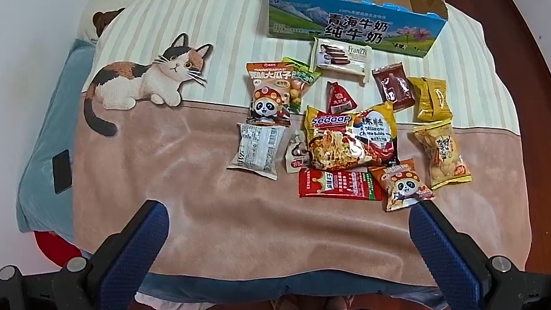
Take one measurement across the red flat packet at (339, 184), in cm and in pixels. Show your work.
True size ≈ 13.2 cm
Edges: (298, 182), (380, 186)
Apparent size = √((380 - 298)² + (186 - 182)²) = 82 px
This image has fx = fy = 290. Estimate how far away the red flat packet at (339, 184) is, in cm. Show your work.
Depth = focal length · true size / apparent size = 290 · 13.2 / 82 = 46.7 cm
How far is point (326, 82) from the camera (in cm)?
52.0
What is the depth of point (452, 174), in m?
0.43
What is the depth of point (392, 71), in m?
0.52
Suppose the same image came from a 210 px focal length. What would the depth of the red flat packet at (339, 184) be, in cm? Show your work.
Depth = focal length · true size / apparent size = 210 · 13.2 / 82 = 33.8 cm
